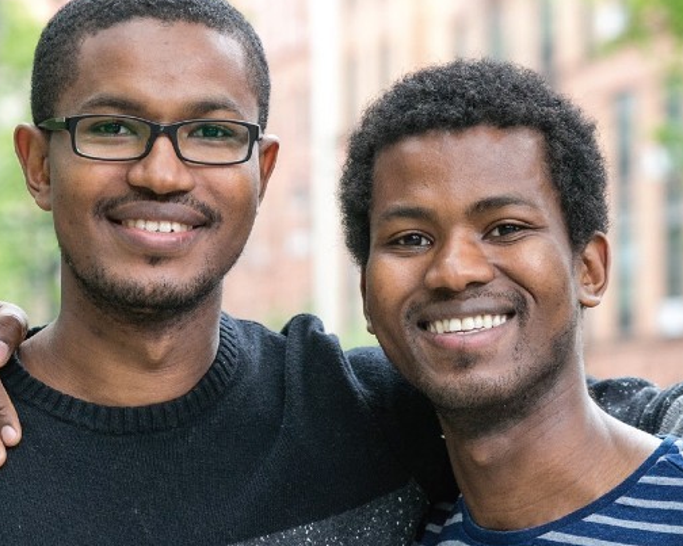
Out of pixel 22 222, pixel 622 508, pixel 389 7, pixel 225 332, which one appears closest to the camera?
pixel 622 508

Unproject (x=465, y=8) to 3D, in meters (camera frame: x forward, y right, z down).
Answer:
(37.29, 3.08, -6.57)

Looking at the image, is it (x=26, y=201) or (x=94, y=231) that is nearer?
(x=94, y=231)

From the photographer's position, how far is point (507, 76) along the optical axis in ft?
9.47

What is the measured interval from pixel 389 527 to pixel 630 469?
0.56 meters

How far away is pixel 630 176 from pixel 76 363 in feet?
93.8

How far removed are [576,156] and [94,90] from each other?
93 centimetres

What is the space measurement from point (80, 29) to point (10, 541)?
993 millimetres

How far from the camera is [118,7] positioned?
292 cm

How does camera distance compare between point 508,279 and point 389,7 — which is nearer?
point 508,279

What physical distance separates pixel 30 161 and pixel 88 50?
0.28 meters

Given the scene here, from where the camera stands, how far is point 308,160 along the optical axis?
41.5 meters

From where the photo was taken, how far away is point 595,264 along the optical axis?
9.59 ft

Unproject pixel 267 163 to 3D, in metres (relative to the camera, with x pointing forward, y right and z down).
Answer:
(3.15, -0.16, -0.23)

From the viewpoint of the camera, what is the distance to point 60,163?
288cm

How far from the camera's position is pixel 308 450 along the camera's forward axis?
9.94 ft

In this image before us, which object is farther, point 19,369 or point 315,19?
point 315,19

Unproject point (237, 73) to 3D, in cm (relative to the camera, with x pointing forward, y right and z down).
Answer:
(294, -20, -39)

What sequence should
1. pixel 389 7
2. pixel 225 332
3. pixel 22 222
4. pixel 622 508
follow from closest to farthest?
pixel 622 508
pixel 225 332
pixel 22 222
pixel 389 7

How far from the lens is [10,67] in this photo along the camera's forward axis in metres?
17.9

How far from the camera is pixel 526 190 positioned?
9.08ft

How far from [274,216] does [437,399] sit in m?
40.1

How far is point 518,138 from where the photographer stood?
9.24 ft
